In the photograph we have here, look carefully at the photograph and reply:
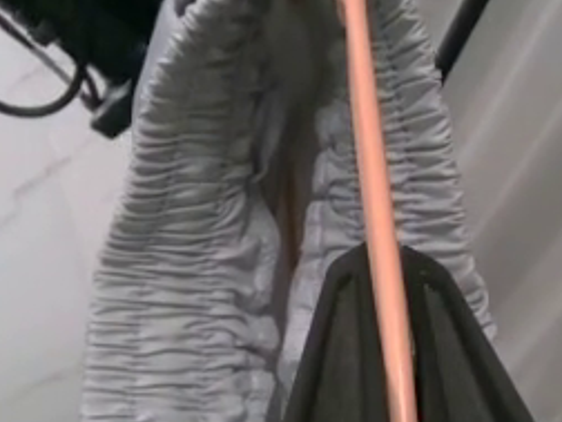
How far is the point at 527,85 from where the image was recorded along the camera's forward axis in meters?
1.44

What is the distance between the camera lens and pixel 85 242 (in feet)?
5.02

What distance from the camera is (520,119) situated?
56.99 inches

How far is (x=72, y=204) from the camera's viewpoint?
1.60 metres

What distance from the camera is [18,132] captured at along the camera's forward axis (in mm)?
1703

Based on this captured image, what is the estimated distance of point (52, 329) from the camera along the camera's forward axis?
4.464ft

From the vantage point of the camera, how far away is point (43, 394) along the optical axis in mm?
1261

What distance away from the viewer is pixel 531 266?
4.797 feet

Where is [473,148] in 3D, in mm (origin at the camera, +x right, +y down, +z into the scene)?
(428, -137, 1592)

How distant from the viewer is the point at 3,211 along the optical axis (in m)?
1.53
